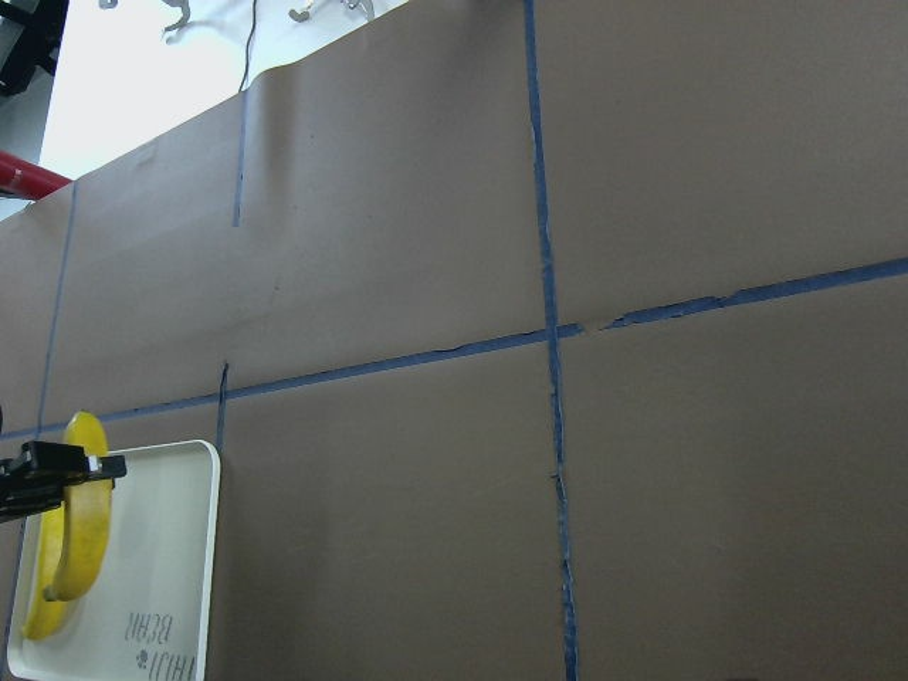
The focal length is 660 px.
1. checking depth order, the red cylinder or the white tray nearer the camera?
white tray
